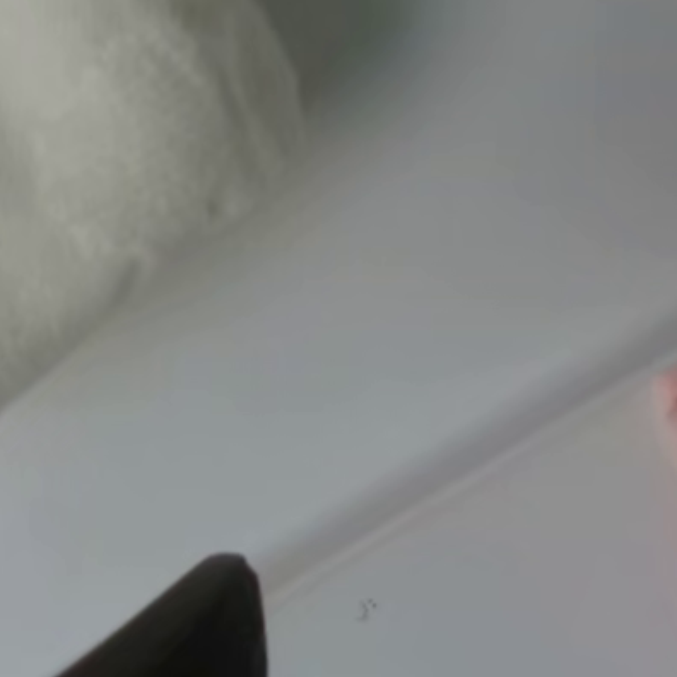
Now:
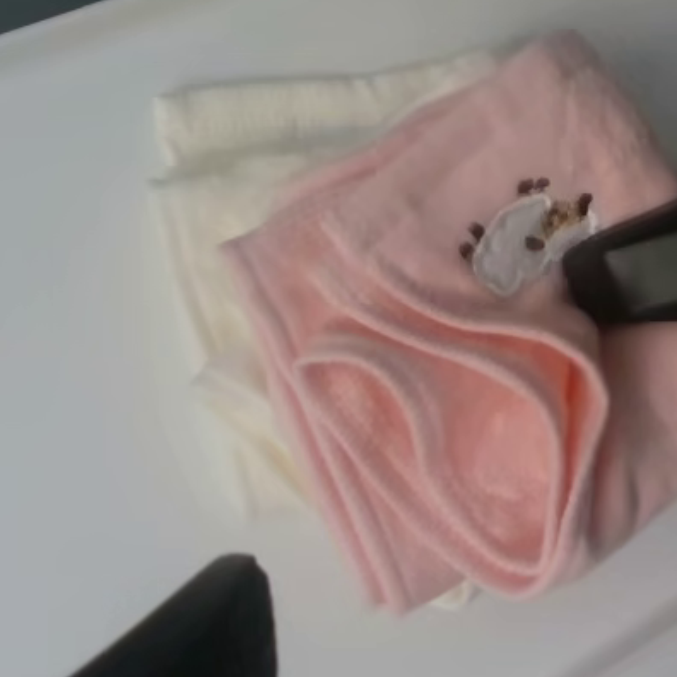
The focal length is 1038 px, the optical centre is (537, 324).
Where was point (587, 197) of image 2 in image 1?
out of view
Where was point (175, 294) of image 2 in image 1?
out of view
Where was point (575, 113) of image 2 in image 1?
out of view
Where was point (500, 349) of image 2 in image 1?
out of view
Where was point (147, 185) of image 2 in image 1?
out of view
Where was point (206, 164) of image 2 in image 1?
out of view
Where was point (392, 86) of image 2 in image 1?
out of view
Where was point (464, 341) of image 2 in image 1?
out of view
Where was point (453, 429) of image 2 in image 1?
out of view
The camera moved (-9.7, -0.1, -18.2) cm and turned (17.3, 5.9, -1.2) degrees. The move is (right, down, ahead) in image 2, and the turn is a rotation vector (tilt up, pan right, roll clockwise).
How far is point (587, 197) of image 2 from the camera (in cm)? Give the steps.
In image 1: out of view, so can't triangulate
Depth ≈ 28.8 cm
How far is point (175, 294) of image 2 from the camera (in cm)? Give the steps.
In image 1: out of view, so can't triangulate
Depth ≈ 31.7 cm
